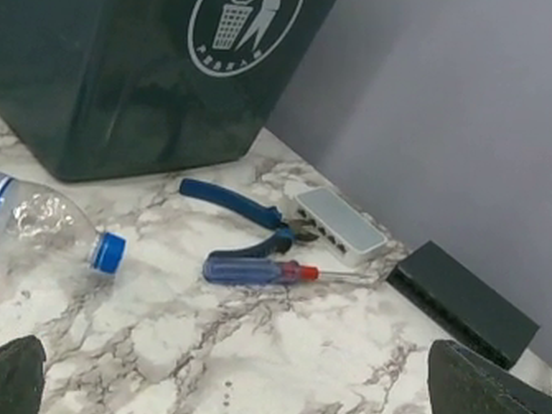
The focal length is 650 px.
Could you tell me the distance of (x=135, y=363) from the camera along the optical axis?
46.6 centimetres

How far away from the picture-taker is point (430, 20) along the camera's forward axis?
0.761m

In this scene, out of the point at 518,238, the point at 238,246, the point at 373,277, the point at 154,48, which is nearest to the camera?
the point at 154,48

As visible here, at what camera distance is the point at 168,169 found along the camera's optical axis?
0.682 meters

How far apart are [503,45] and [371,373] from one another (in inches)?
15.23

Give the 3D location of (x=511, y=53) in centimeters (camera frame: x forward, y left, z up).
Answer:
(71.4, -25.3, 16.3)

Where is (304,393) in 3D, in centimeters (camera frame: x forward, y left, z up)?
(51.5, -2.3, -15.2)

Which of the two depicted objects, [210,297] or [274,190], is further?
[274,190]

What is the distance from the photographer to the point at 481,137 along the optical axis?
2.456 feet

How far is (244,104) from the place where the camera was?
68.7cm

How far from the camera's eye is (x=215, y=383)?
48.4 centimetres

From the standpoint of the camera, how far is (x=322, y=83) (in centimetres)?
86.4

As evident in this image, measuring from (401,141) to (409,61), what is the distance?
9.3 centimetres

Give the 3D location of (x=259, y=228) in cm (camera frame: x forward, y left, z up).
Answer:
(68.1, 1.7, -2.3)

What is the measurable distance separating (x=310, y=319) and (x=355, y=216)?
18.7 cm

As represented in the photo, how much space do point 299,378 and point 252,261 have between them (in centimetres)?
12.2

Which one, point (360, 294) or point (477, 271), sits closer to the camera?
point (360, 294)

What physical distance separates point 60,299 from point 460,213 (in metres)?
0.488

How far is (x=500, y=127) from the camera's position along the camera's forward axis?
2.408 ft

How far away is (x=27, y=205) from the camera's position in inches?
18.78

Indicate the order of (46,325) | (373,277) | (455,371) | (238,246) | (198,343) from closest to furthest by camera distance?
(455,371) < (46,325) < (198,343) < (238,246) < (373,277)

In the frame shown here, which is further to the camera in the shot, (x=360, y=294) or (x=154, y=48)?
(x=360, y=294)

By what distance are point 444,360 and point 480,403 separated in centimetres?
2.3
